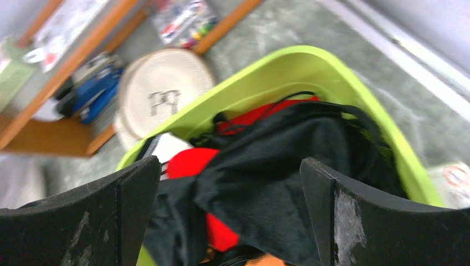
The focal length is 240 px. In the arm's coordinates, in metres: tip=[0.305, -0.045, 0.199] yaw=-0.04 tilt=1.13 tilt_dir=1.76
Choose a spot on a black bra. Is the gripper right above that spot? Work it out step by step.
Black bra: at (289, 160)
Where the gripper would land: (275, 169)
Error right in the picture ≈ 0.012 m
Error up in the picture ≈ 0.007 m
Picture right, in the arm's axes = (cos(yaw), sin(yaw)) = (cos(-0.04), sin(-0.04)) = (0.999, -0.040)
Picture up, in the arm's axes = (-sin(yaw), cos(yaw)) = (0.040, 0.999)
Move = error right · picture right + error up · picture up = 0.012 · (0.999, -0.040) + 0.007 · (0.040, 0.999) = (0.012, 0.007) m
Goal = tip + move = (0.305, -0.045) + (0.012, 0.007) = (0.317, -0.038) m
Length of the move = √(0.012² + 0.007²) = 0.014 m
Lined up (within 0.02 m)? 0.014 < 0.02, so yes
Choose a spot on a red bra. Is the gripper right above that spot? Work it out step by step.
Red bra: at (190, 163)
Where the gripper would land: (275, 169)
Error right in the picture ≈ -0.097 m
Error up in the picture ≈ 0.009 m
Picture right, in the arm's axes = (cos(yaw), sin(yaw)) = (cos(-0.04), sin(-0.04)) = (0.999, -0.040)
Picture up, in the arm's axes = (-sin(yaw), cos(yaw)) = (0.040, 0.999)
Move = error right · picture right + error up · picture up = -0.097 · (0.999, -0.040) + 0.009 · (0.040, 0.999) = (-0.097, 0.013) m
Goal = tip + move = (0.305, -0.045) + (-0.097, 0.013) = (0.208, -0.032) m
Length of the move = √((-0.097)² + 0.013²) = 0.098 m
Lined up (within 0.02 m)? 0.098 ≥ 0.02, so no
